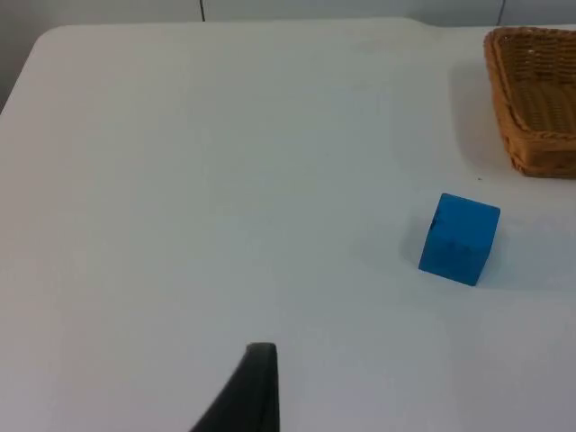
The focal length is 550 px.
Q1. Could you estimate how far point (24, 98) is from the camera?
A: 173 millimetres B: 632 millimetres C: 331 millimetres
A1. B

Q2. Please give distance of point (399, 256) from point (193, 42).
A: 197 millimetres B: 94 millimetres C: 853 millimetres D: 410 millimetres
A2. D

Q3. What's the depth of point (454, 77) in this frame?
A: 1364 millimetres B: 653 millimetres
A3. B

Q4. Is it point (193, 42) or point (399, 256) that's farther from the camera?
A: point (399, 256) B: point (193, 42)
A4. B

Q5. In this image, is point (401, 105) over 1400 millimetres away from the camera?
A: No B: Yes
A5. A

Q6. Which of point (157, 71) and point (150, 159) is at the greater distance from the camera?
A: point (157, 71) B: point (150, 159)
A6. A

